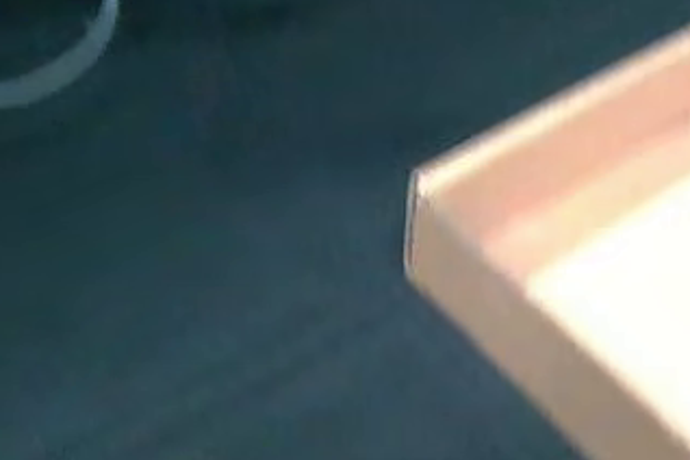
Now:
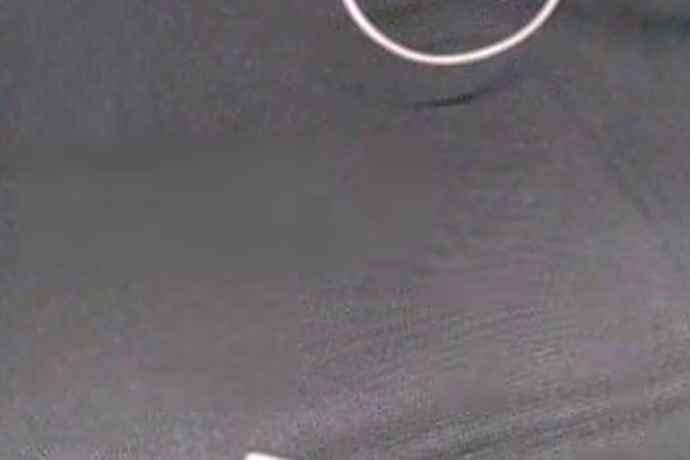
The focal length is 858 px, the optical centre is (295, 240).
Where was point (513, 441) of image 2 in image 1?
[151, 443]
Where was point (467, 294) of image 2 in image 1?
[87, 314]
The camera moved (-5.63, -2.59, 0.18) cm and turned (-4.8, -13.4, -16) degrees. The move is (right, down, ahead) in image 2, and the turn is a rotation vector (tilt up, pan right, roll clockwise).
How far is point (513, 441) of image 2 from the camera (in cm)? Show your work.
Match in image 1: (151, 443)
Lens distortion: small
Corrected for the turn = (151, 443) rotated by (4.8, 13.4, 16) degrees = (312, 348)
Parallax in x = 312 - 513 = -201 px
Pixels from centre = 312 - 295 = 17 px
Depth = (focal length × move right - pixels from centre × move ahead) / parallax = (858 × (-5.63) - 17 × 0.18) / (-201) = (-4830.54 - 3.06) / (-201) = -4833.6 / (-201) = 24.0 cm
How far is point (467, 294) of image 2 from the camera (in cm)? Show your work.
Match in image 1: (87, 314)
Lens distortion: small
Corrected for the turn = (87, 314) rotated by (4.8, 13.4, 16) degrees = (287, 211)
Parallax in x = 287 - 467 = -180 px
Pixels from centre = 287 - 295 = -8 px
Depth = (focal length × move right - pixels from centre × move ahead) / parallax = (858 × (-5.63) - (-8) × 0.18) / (-180) = (-4830.54 - (-1.44)) / (-180) = -4829.1 / (-180) = 26.8 cm
